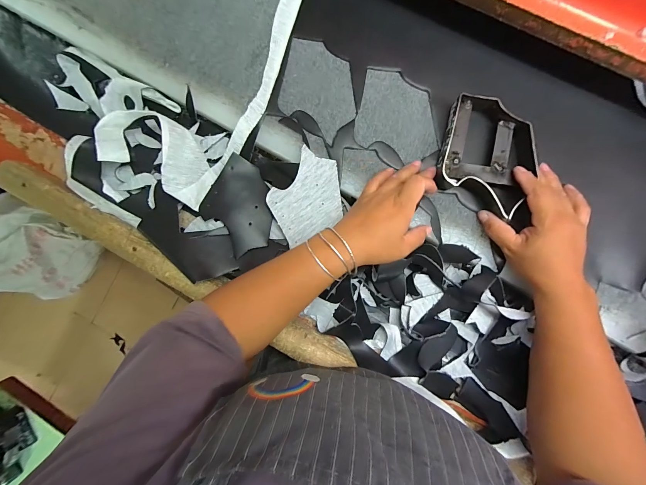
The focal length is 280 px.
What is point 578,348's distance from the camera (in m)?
0.296

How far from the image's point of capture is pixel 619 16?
27.9 centimetres

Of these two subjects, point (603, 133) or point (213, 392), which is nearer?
point (213, 392)

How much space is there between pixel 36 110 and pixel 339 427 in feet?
2.083

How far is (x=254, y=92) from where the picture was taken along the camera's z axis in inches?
15.39

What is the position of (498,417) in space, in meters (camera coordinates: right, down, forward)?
(0.228, 0.228, 0.362)

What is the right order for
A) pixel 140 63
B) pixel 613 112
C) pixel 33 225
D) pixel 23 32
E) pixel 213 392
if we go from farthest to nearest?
pixel 33 225 → pixel 23 32 → pixel 140 63 → pixel 613 112 → pixel 213 392

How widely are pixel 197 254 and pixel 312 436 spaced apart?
0.279m

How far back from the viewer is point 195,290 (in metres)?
0.372

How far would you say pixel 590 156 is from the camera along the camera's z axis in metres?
0.370

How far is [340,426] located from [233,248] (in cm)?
27.1

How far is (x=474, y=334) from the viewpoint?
15.09 inches

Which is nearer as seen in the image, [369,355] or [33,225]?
[369,355]

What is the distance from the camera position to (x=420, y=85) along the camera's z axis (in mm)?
371

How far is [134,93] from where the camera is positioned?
426 millimetres

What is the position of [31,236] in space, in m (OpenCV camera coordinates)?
(-1.190, -0.023, 1.132)

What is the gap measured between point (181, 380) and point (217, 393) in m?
0.034

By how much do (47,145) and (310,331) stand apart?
50.3 centimetres

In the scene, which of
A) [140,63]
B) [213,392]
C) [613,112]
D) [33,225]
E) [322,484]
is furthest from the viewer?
[33,225]

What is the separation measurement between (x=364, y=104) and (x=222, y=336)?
13.39 inches

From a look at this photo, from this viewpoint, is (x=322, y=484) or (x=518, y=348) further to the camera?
(x=518, y=348)

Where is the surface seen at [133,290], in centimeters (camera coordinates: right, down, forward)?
(-100.4, 25.7, 147.1)

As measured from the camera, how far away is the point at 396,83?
37.5 centimetres
